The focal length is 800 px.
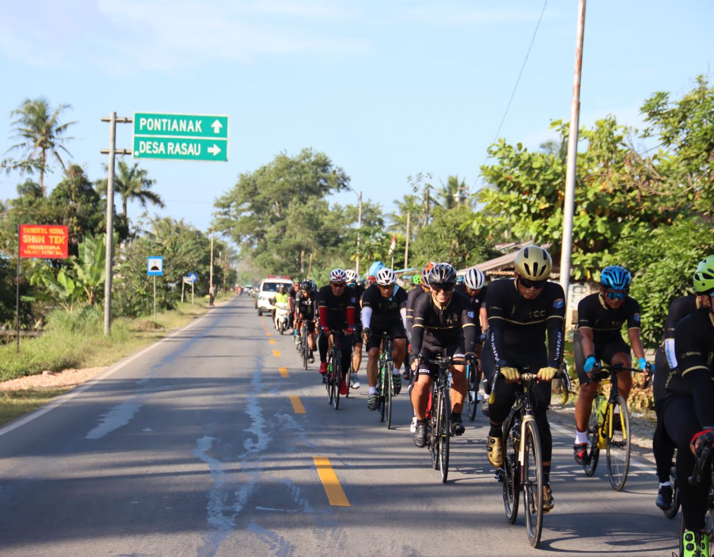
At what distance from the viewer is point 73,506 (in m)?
6.15

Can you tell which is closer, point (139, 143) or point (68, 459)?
point (68, 459)

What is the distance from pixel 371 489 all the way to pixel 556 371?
2145mm

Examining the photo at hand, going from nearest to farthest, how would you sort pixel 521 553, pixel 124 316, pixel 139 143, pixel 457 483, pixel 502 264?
pixel 521 553 < pixel 457 483 < pixel 139 143 < pixel 502 264 < pixel 124 316

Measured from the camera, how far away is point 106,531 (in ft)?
18.0

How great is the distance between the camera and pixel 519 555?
5281mm

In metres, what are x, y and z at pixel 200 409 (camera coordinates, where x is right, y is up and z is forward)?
(-2.19, -1.83, 11.22)

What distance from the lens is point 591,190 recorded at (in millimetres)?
15203

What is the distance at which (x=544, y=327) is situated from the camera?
6250 mm

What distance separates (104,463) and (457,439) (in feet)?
13.6

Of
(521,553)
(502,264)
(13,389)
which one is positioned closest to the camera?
(521,553)

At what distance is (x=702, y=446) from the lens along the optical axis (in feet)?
13.7

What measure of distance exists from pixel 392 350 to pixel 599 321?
356cm

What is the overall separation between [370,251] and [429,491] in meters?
40.2

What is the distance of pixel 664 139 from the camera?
1513 cm

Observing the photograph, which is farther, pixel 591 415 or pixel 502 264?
pixel 502 264

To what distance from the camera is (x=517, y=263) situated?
234 inches

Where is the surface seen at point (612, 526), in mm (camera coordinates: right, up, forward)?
(1917, -1861, 6031)

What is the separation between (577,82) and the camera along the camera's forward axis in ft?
47.1

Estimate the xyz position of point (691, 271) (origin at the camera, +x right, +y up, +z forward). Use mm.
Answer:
(4973, 108, 11938)

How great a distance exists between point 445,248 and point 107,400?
2511cm

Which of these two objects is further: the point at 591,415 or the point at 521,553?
the point at 591,415

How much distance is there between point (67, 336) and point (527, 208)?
13418mm
